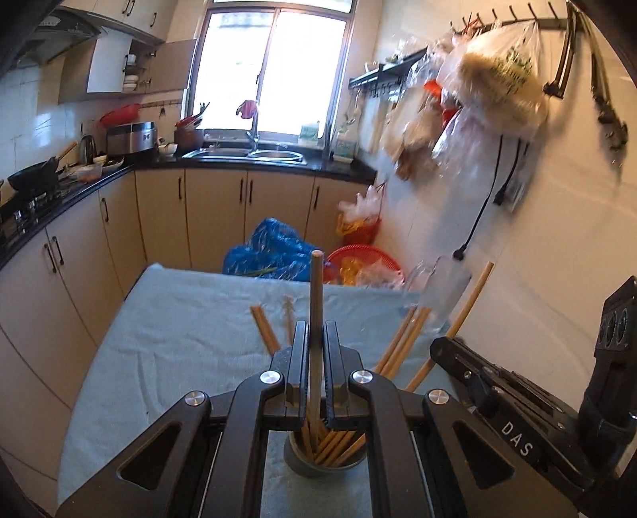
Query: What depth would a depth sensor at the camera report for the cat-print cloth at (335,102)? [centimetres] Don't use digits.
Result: no cat-print cloth in view
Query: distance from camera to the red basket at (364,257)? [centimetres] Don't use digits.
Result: ninety-six centimetres
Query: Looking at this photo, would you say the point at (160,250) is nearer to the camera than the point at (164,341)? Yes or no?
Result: no
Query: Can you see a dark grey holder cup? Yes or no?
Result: yes
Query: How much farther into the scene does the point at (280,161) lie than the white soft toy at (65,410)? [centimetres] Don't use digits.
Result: not in this picture
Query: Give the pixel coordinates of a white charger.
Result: not in the image
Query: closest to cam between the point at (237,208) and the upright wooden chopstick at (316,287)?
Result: the upright wooden chopstick at (316,287)
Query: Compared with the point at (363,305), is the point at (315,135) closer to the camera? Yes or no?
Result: no
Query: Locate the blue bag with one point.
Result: (270,246)
